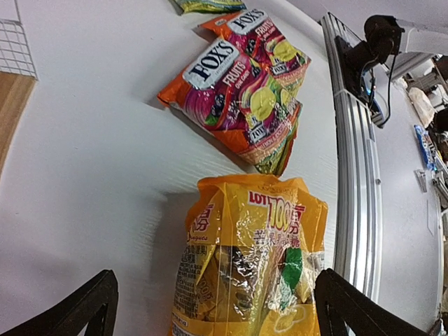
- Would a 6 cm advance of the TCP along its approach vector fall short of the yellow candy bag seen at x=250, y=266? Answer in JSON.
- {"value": false}
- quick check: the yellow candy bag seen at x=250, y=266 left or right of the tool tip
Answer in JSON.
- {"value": "right"}
